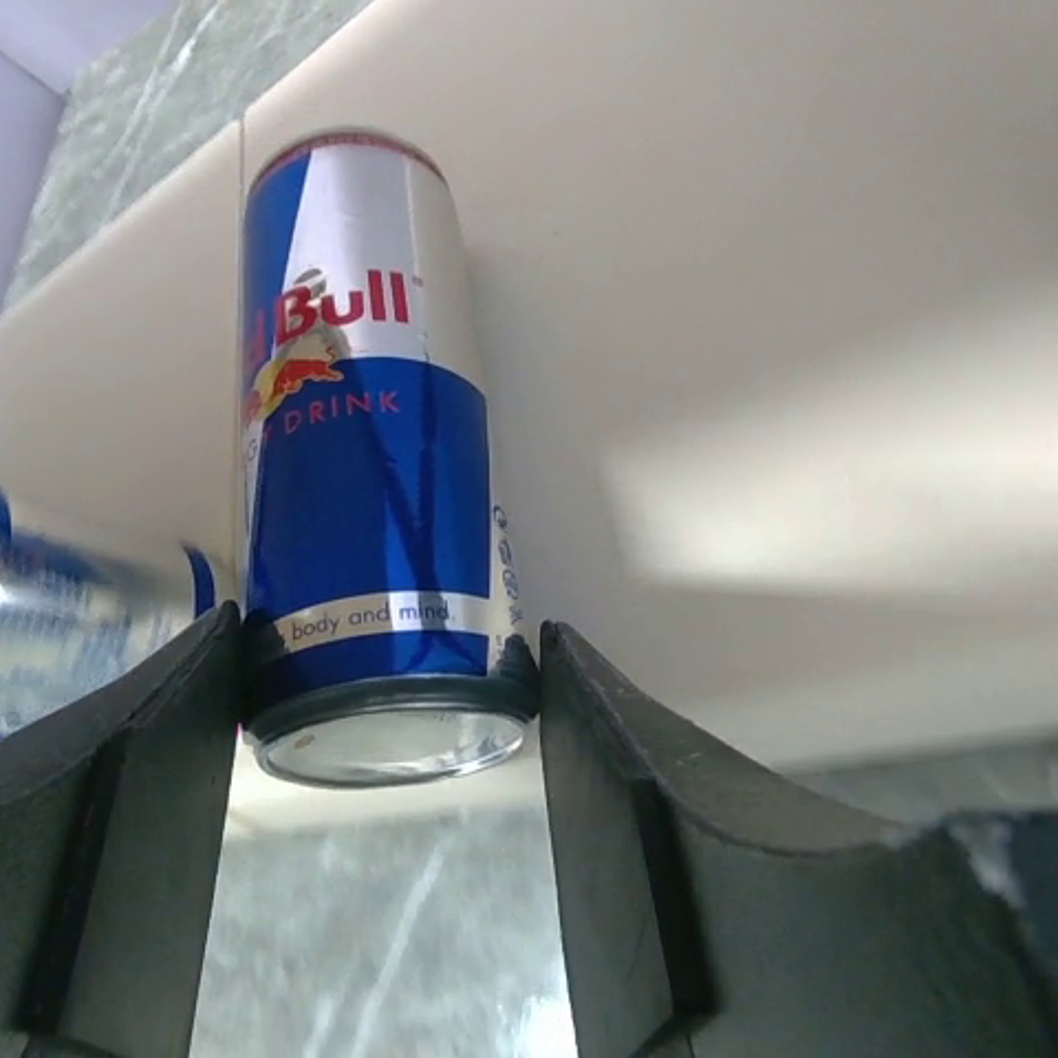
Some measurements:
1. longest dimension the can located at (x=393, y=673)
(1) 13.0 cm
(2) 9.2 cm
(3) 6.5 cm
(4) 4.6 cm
(1)
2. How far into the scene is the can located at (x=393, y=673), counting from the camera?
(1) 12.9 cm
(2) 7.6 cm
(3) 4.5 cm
(1)
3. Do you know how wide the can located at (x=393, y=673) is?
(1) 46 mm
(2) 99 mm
(1)
